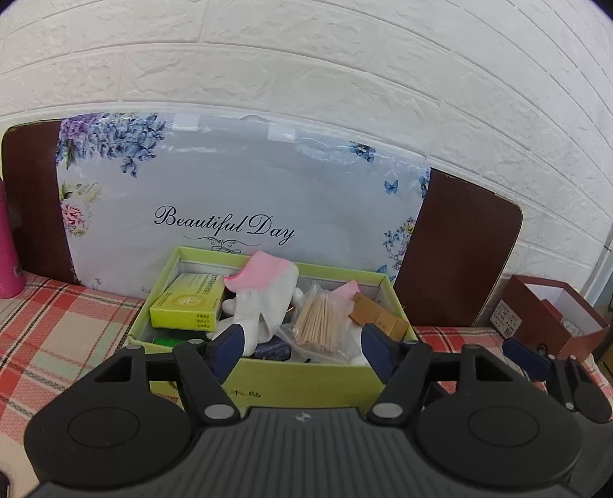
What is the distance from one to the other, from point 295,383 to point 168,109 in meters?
0.32

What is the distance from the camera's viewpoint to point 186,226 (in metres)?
0.32

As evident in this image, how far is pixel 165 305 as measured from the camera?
9.56 inches

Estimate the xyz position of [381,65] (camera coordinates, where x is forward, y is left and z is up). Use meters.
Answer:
(0.264, -0.091, 0.224)

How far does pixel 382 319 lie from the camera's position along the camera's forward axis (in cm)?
29.1

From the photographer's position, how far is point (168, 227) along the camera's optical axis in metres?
0.32

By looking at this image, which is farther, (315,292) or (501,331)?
(501,331)

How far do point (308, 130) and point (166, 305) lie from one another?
0.23 m

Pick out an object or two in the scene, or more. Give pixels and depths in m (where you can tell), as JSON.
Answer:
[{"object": "lime-green open box", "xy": [268, 377], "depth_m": 0.227}, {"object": "dark red open box", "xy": [552, 318]}, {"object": "gold carton", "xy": [377, 316]}, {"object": "yellow-green carton", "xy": [188, 303], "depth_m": 0.255}, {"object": "brown board", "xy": [456, 253], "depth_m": 0.374}, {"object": "pink bottle", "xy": [10, 253]}]

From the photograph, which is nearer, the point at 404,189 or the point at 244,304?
the point at 244,304

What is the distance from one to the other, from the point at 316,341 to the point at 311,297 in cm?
5.3

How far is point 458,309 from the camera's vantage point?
0.43m

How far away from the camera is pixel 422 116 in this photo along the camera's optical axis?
297 millimetres

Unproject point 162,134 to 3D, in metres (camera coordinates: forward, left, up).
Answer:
(0.263, 0.153, 0.136)

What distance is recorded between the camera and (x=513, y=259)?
0.42 metres

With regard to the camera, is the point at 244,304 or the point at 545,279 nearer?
the point at 244,304

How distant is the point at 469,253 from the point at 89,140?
0.54 meters

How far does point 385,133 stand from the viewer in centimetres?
30.7
